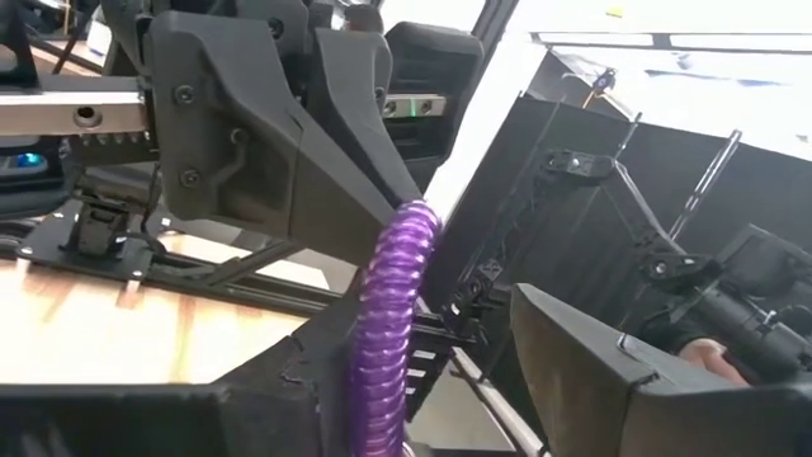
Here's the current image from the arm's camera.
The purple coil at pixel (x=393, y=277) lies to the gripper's left.
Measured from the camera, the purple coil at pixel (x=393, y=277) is 8 cm away.
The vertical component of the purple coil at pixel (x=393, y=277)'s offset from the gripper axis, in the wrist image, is 2 cm up.
